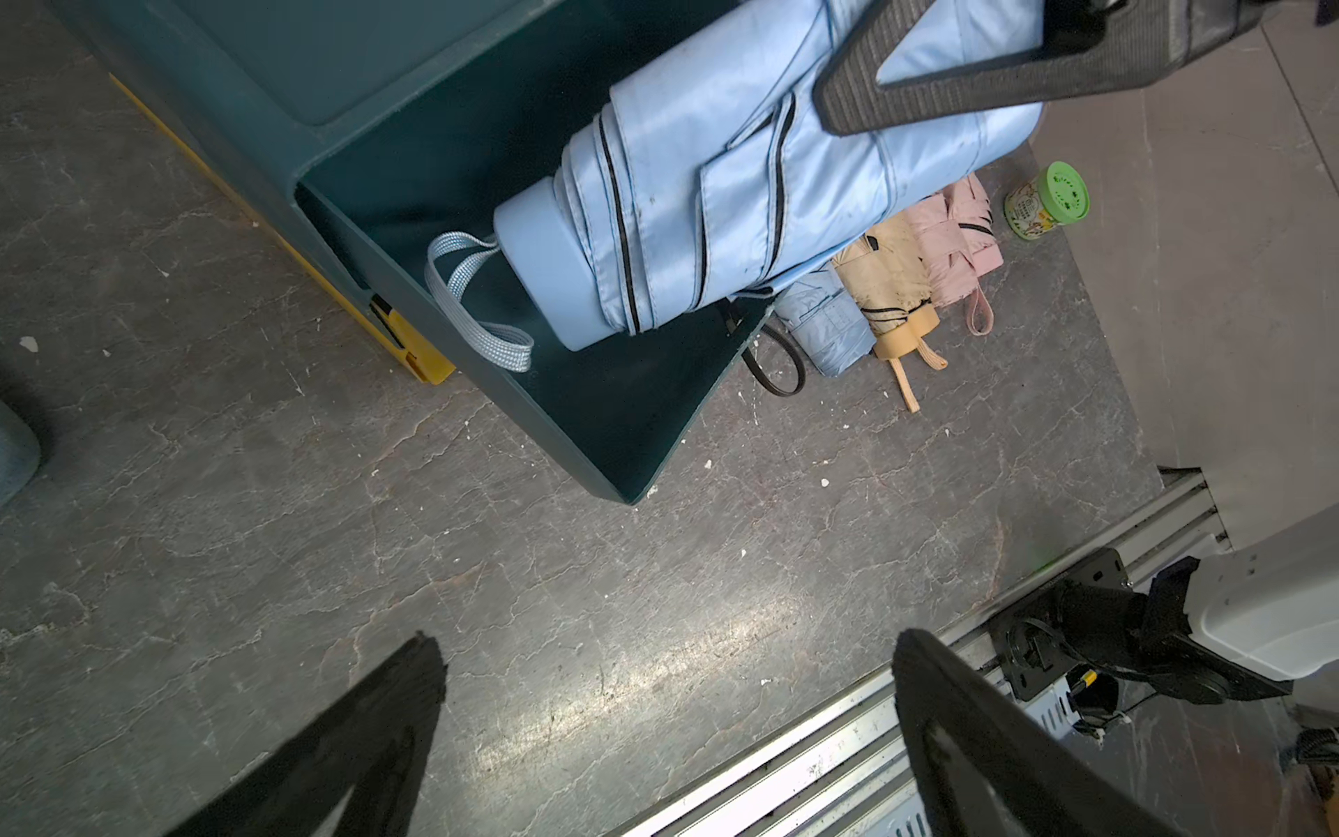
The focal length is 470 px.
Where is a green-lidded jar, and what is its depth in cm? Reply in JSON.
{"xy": [1048, 201], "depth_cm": 52.6}
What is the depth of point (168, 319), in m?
0.290
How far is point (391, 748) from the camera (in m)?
0.082
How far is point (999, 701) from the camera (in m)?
0.073
